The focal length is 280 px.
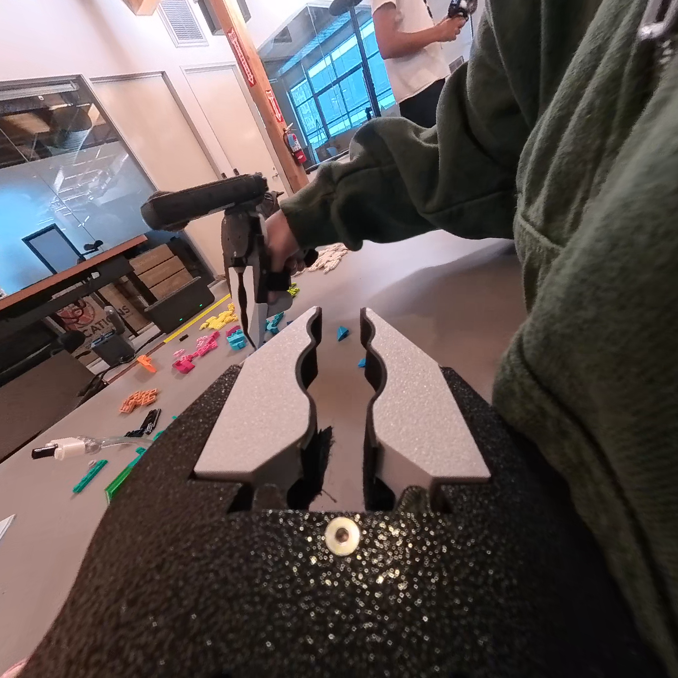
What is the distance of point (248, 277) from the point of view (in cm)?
31.8

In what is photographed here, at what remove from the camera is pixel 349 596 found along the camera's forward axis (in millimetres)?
43

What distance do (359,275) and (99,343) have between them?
1.549 feet

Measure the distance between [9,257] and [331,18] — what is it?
16.778 ft

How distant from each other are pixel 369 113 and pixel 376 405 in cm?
521.1

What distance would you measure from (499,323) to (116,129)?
4549 mm

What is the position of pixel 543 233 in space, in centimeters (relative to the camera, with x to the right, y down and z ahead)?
(7.9, -4.1, 10.9)

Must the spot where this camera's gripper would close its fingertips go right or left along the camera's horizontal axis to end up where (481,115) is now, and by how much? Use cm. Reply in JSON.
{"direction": "right", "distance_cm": 11.7}

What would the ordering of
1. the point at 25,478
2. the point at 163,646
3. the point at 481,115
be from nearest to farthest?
the point at 163,646 → the point at 481,115 → the point at 25,478

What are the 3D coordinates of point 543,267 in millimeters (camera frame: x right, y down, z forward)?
(79, -28, 110)

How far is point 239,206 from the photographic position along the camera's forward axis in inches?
11.81

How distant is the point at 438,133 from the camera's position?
262 millimetres

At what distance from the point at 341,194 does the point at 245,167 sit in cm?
509.3

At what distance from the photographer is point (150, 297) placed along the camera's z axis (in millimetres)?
1906

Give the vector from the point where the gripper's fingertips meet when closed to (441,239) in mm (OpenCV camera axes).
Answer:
(153, -133, 271)

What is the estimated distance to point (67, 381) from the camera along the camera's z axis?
505mm

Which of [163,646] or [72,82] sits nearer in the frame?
[163,646]

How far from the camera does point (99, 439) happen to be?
0.330 m

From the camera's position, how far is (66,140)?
9.709 feet

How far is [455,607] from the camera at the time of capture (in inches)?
1.66

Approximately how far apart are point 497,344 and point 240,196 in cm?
28.0

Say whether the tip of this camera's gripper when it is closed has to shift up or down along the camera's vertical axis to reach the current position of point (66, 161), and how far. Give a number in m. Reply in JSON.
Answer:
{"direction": "up", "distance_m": 1.838}

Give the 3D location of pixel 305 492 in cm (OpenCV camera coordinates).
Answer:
(-2.1, 9.5, 17.7)

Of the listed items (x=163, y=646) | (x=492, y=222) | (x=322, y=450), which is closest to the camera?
(x=163, y=646)

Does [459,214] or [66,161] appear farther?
[66,161]

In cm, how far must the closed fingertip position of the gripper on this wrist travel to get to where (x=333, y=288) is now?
28.2
